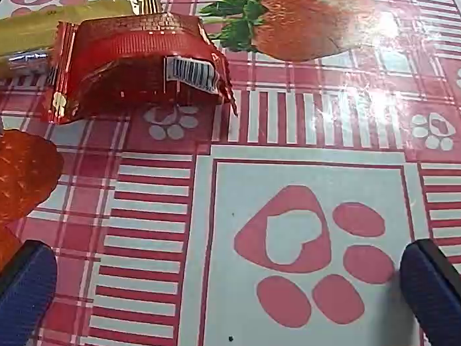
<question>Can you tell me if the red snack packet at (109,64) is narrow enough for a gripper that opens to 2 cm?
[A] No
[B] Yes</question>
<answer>[A]</answer>
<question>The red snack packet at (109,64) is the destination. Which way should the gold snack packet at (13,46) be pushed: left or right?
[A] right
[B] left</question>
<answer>[A]</answer>
